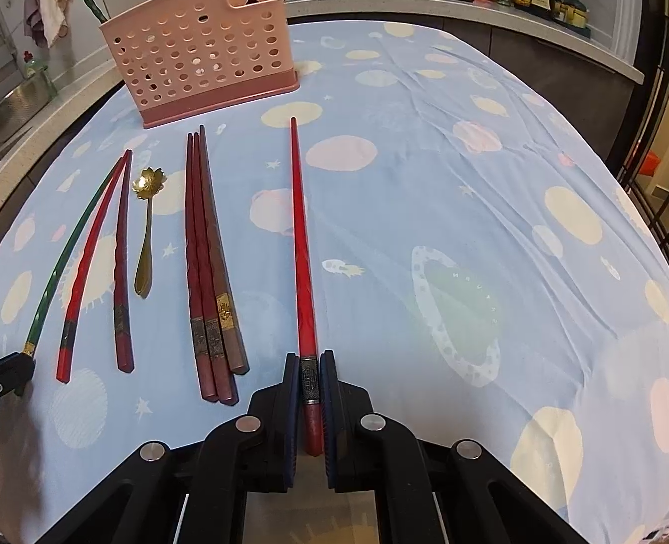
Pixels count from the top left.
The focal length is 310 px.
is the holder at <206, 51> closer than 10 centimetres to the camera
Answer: Nope.
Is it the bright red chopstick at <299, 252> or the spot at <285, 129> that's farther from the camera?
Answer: spot at <285, 129>
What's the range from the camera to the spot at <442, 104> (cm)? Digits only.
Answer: 24.3
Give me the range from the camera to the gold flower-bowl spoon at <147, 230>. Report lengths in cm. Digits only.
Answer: 18.0
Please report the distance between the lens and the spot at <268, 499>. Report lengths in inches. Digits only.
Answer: 3.7
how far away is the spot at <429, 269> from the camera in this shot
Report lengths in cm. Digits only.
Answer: 14.7
